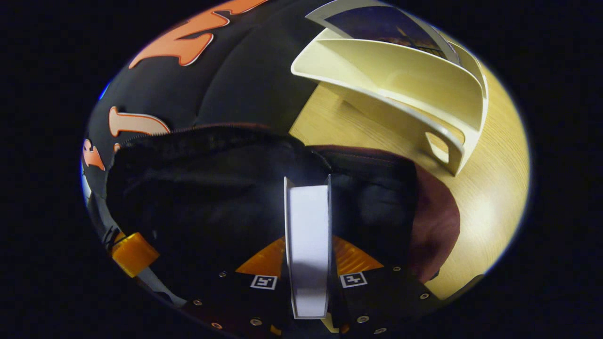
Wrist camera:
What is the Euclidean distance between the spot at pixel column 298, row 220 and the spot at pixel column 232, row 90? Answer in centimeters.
Around 37.9 cm
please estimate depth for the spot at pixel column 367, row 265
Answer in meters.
Around 0.078 m
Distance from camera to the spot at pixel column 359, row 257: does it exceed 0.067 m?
Yes
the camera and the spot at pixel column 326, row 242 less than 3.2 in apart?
No
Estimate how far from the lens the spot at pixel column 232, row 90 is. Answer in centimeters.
Around 29.7 cm
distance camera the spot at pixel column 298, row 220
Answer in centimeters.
Around 11.2 cm
